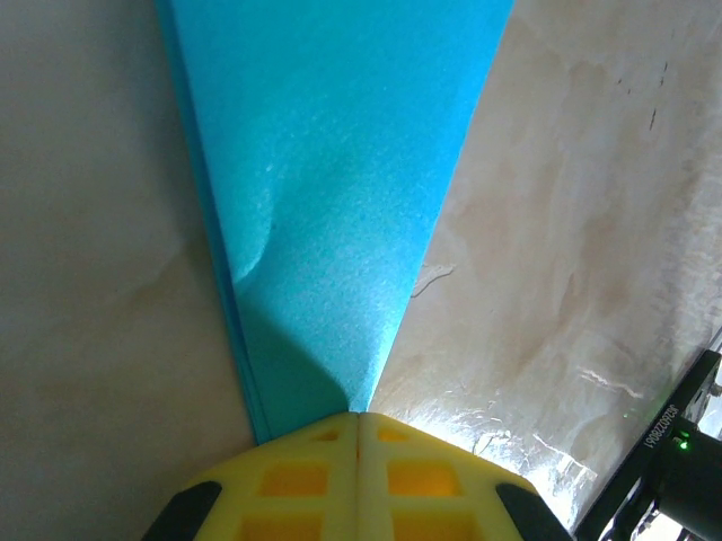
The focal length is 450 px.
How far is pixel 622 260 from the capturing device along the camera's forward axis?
168mm

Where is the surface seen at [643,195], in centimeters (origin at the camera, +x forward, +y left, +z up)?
(16.2, -10.7, 2.9)

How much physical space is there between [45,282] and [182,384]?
24 millimetres

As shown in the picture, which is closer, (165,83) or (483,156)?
(165,83)

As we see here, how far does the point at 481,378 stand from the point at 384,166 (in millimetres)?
75

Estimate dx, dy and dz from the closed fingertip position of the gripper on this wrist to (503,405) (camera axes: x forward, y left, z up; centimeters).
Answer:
(4.5, -4.6, -0.7)

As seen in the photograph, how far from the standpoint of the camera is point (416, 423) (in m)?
0.111

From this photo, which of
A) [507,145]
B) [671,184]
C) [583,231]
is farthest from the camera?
[671,184]

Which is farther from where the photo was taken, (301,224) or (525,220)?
(525,220)

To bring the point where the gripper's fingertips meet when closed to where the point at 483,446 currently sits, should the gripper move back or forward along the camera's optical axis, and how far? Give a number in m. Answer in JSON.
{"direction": "forward", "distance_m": 0.045}

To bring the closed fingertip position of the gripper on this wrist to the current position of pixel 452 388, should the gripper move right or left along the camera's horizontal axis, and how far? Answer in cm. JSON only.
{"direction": "right", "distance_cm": 2.5}

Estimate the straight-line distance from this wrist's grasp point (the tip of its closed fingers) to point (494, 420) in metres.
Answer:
0.063

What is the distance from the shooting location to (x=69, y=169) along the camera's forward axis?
0.050 metres

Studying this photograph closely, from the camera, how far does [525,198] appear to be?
0.112 m

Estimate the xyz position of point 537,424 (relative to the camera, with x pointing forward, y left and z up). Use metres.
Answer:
(0.162, -0.068, -0.055)

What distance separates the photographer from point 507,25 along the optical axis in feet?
0.289

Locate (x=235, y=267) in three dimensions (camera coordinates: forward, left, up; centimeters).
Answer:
(6.5, 1.7, 0.1)

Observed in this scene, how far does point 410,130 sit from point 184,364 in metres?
0.053

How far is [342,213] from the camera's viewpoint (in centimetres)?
7.3

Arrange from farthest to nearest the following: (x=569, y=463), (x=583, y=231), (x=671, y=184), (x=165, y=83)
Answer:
1. (x=569, y=463)
2. (x=671, y=184)
3. (x=583, y=231)
4. (x=165, y=83)

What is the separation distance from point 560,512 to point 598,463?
3.8cm

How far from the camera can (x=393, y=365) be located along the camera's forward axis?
9.7cm

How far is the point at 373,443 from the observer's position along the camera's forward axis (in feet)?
0.253

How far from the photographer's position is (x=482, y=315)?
115 mm

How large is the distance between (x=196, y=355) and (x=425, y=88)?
0.058m

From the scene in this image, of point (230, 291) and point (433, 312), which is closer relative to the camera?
point (230, 291)
